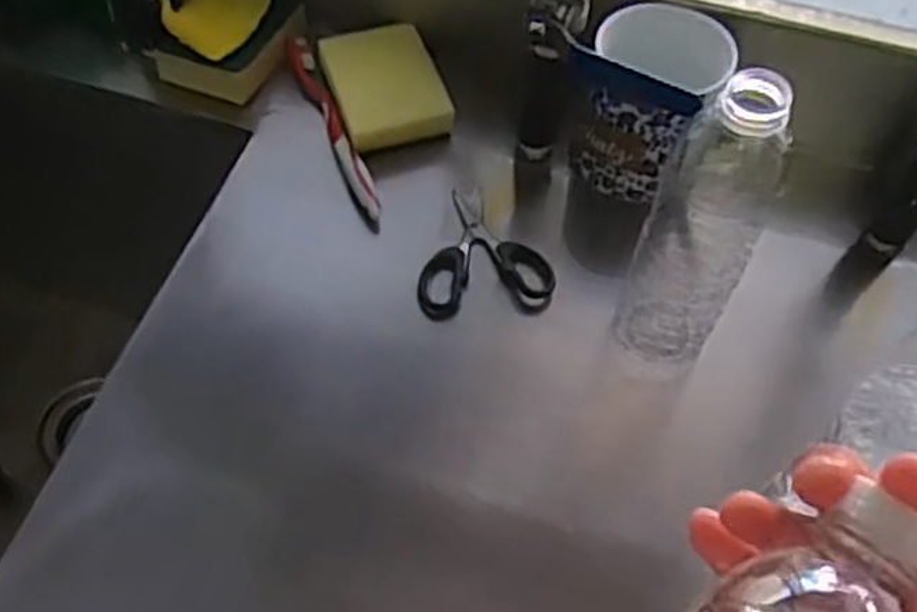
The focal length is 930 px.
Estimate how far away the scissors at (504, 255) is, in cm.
64.7
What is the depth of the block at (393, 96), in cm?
69.7
